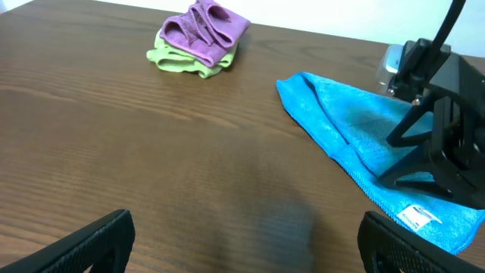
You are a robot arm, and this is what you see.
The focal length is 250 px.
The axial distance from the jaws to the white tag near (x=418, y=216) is 11.7 centimetres.
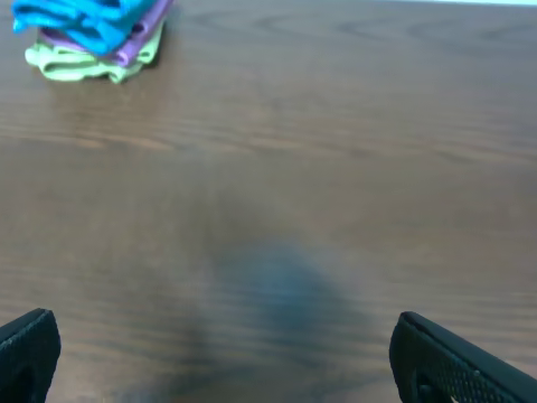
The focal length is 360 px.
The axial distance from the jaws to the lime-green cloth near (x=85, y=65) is 32.4 centimetres.
